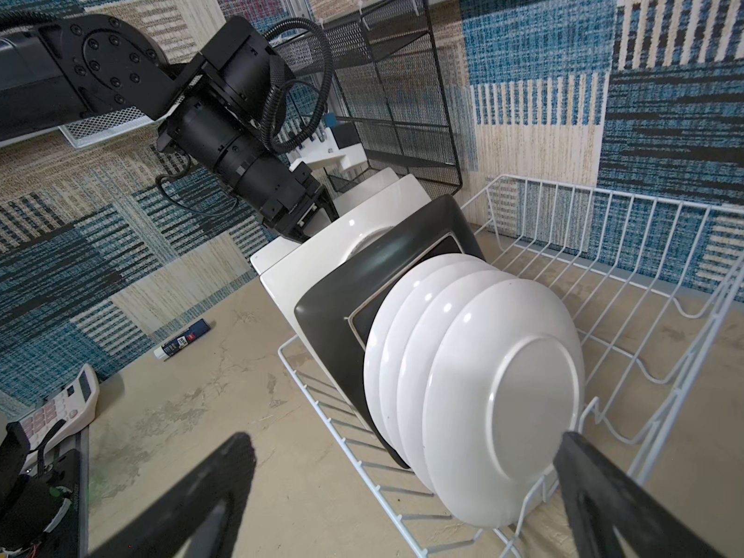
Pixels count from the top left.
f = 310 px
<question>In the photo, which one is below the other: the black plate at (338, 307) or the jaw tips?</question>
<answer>the jaw tips</answer>
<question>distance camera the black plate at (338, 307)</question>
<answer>roughly 27.5 cm</answer>
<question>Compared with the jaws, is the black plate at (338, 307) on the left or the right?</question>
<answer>left</answer>
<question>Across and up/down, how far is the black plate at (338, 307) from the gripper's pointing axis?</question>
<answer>5.6 cm left; 5.9 cm down</answer>
